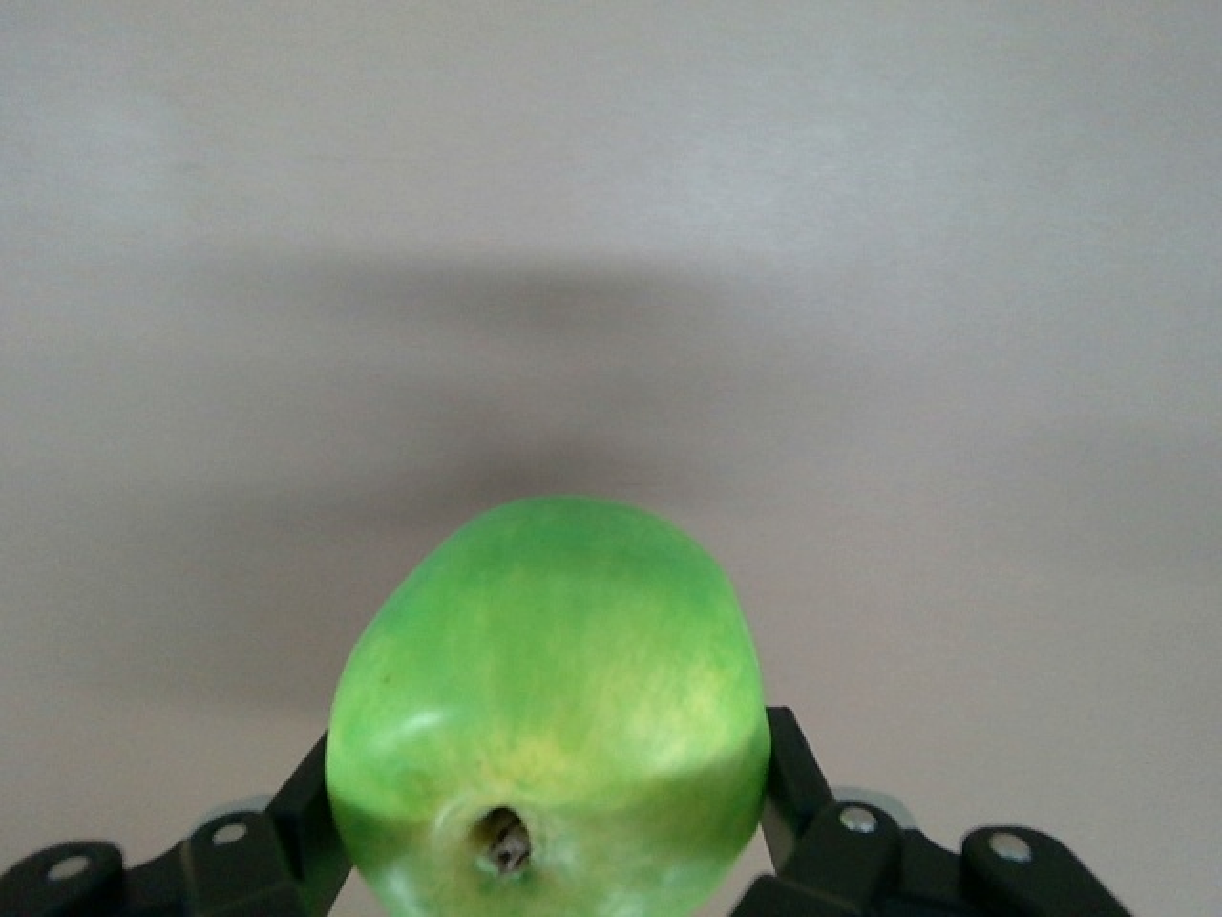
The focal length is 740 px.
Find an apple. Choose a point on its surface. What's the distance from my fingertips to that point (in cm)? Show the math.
Where the fingertips would meet: pixel (566, 730), depth ~ 16.4 cm
Apple: pixel (548, 734), depth ~ 10.6 cm
Forward = object depth - fingertip depth = 10.6 - 16.4 = -5.8 cm
Right of the fingertips ~ 0.1 cm
Down from the fingertips ~ -2.0 cm
Distance = sqrt(forward**2 + right**2 + down**2) = sqrt((-5.8)**2 + 0.1**2 + (-2.0)**2) = 6.1 cm
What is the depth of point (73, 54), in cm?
37.0
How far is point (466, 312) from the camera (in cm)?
39.5
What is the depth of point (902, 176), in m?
0.361
